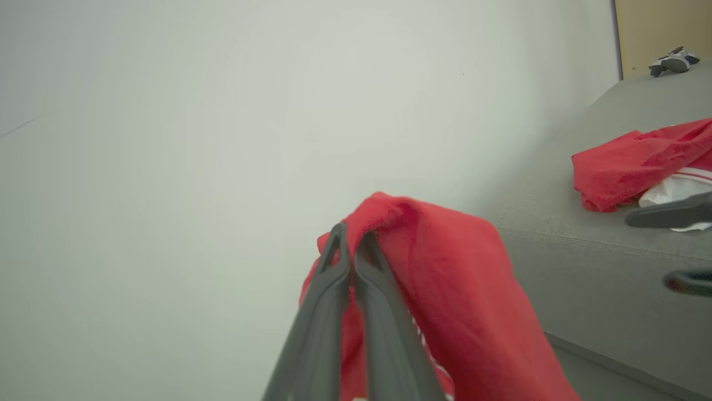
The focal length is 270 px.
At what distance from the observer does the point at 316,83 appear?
0.655 m

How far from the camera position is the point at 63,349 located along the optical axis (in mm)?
482

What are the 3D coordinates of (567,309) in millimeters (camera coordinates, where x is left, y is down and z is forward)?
(-390, 181, 484)

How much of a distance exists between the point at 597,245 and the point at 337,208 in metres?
0.541

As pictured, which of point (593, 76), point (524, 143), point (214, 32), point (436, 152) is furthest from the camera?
point (593, 76)

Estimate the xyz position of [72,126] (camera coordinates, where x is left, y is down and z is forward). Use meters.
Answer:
(0.500, -0.149, 0.447)

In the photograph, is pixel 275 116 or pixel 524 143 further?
pixel 524 143

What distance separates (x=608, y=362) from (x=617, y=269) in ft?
0.722

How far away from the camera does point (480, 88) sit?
0.942 m

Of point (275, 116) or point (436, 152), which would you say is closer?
point (275, 116)

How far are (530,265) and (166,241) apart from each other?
0.737 meters

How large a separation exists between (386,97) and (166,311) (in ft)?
2.467

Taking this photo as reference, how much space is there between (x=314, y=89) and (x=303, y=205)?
28.5 centimetres

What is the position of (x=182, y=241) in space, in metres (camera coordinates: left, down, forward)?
(0.371, 0.064, 0.566)

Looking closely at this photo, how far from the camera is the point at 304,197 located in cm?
68.5

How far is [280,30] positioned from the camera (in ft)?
1.963

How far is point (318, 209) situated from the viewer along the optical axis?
0.706 meters

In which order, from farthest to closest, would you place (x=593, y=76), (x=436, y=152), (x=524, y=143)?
(x=593, y=76), (x=524, y=143), (x=436, y=152)

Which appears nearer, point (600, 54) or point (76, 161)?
point (76, 161)

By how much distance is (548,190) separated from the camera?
21.79 inches

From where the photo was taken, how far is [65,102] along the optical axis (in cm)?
43.8

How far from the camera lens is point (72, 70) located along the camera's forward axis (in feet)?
1.432

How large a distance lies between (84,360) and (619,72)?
2.648 meters
